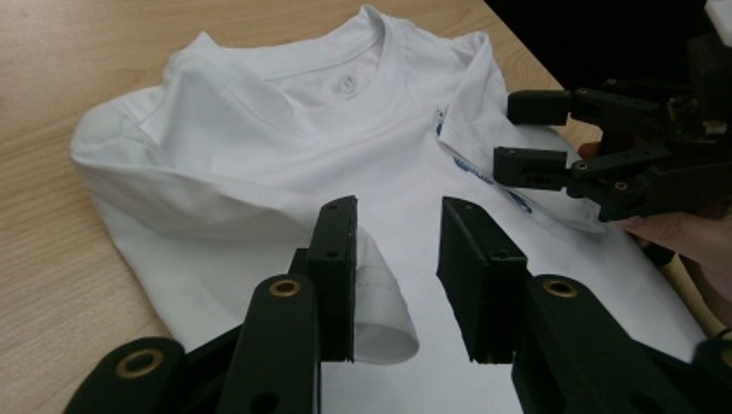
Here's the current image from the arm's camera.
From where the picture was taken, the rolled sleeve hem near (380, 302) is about 9 centimetres away.
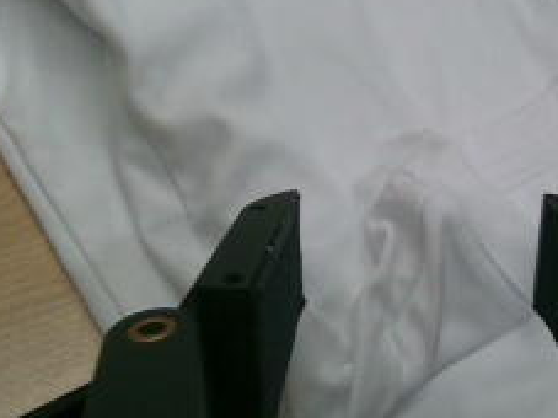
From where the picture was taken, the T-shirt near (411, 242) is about 12 centimetres away.
